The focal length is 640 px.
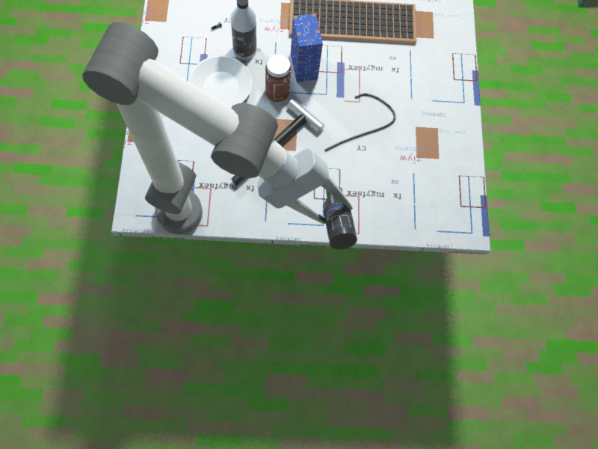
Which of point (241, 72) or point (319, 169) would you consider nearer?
point (319, 169)

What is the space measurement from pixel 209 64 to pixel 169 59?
0.379 feet

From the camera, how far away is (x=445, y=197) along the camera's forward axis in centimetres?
165.2

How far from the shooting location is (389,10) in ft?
5.99

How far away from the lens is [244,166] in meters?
1.05

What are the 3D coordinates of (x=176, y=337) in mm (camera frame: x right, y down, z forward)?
(-409, 374, 2137)

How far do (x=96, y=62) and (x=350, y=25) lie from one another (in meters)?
1.00

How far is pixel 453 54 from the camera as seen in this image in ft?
5.92

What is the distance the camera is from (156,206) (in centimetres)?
145.7

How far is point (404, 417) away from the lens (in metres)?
2.08

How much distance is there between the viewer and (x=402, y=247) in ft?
5.27

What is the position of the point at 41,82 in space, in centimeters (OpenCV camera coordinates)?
(-97.9, -53.8, 244.1)

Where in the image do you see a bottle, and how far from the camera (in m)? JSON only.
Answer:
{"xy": [244, 31], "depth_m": 1.644}

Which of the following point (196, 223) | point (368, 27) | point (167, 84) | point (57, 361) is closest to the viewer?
point (167, 84)

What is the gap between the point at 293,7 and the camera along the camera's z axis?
181.5 centimetres

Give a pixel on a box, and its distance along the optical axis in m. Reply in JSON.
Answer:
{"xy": [306, 47], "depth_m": 1.605}

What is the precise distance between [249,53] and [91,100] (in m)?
0.94

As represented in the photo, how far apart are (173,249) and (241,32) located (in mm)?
877

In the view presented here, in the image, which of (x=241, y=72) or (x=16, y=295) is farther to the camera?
(x=16, y=295)

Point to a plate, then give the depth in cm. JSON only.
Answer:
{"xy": [223, 79], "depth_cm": 173.5}
